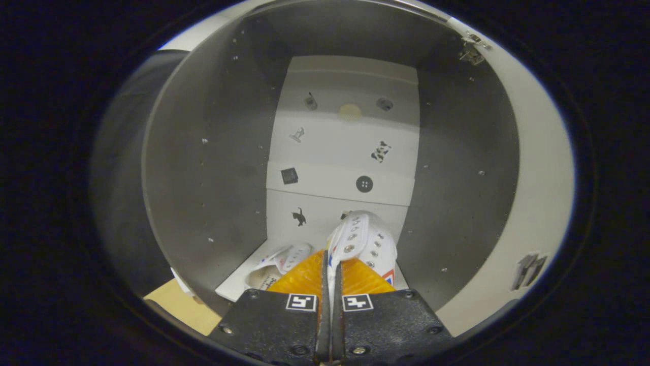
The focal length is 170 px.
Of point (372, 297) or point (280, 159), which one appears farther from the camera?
point (280, 159)

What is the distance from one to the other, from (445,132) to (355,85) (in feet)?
0.827

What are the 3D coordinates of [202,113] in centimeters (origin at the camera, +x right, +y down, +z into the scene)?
(-16.7, -11.4, 14.7)

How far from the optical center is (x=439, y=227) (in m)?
0.220

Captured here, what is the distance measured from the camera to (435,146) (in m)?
0.260

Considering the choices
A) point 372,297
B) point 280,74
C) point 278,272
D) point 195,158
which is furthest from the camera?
point 280,74

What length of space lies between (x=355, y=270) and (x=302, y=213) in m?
0.297

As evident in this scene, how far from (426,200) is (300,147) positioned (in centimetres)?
29.9

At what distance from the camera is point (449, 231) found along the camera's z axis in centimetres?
19.0

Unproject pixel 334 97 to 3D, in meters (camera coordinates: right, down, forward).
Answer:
(0.012, -0.253, 0.342)

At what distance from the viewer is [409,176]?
1.165 ft

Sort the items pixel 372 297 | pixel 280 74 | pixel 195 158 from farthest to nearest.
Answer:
pixel 280 74 > pixel 195 158 > pixel 372 297

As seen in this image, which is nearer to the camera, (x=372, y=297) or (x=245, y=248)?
(x=372, y=297)

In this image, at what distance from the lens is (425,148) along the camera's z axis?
0.304 metres

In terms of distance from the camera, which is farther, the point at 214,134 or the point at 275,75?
the point at 275,75

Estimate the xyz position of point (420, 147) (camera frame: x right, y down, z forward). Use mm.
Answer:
(208, -110, 331)

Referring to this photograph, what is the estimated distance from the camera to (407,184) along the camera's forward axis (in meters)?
0.357

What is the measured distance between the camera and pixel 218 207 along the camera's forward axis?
0.220 metres

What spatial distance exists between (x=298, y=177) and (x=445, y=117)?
1.118 ft

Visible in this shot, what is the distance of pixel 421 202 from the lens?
30.5 cm

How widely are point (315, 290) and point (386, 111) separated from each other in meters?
0.405

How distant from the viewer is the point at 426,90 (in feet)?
0.882

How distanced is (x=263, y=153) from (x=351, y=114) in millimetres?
225
